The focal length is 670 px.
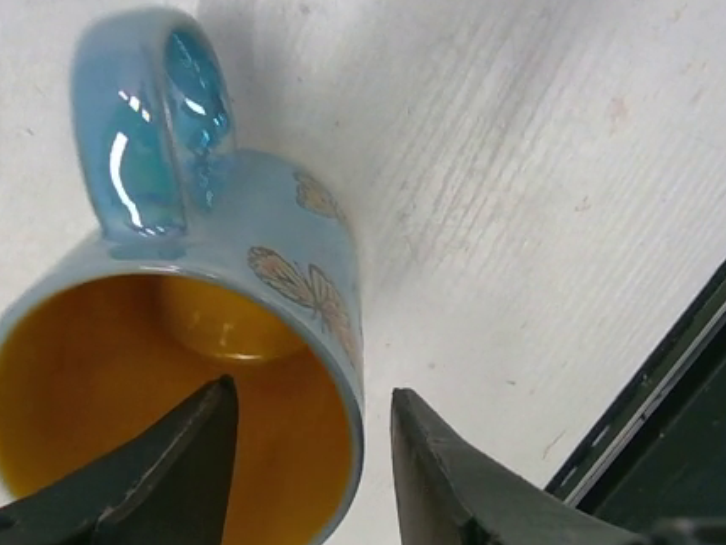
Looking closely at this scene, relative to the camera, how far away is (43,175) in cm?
23.1

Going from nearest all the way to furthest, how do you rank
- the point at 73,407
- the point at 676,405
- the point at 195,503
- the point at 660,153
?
the point at 195,503 → the point at 73,407 → the point at 660,153 → the point at 676,405

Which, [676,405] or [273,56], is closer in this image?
[273,56]

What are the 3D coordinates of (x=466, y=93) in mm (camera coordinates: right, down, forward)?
(34, -58, 224)

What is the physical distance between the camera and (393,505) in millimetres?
286

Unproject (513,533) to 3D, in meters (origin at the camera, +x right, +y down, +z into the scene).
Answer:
(0.016, 0.028, 0.069)

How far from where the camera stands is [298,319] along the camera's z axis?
5.11 inches

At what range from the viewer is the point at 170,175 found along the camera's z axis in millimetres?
136

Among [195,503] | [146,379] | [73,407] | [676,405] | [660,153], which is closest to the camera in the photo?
[195,503]

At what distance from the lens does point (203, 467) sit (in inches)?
4.64

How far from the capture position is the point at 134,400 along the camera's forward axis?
195 millimetres

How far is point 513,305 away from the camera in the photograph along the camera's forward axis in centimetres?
25.2

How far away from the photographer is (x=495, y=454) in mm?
277

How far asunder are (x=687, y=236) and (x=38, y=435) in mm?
220

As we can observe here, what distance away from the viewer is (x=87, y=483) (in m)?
0.09

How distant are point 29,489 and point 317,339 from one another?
77 millimetres

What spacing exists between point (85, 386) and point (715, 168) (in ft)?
0.71

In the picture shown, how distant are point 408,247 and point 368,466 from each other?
3.88 inches

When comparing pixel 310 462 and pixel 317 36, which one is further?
pixel 317 36

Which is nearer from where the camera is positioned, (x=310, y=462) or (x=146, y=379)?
(x=310, y=462)

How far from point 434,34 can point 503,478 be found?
163mm

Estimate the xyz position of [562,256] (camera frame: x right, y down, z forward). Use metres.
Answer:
(0.072, -0.005, 0.246)
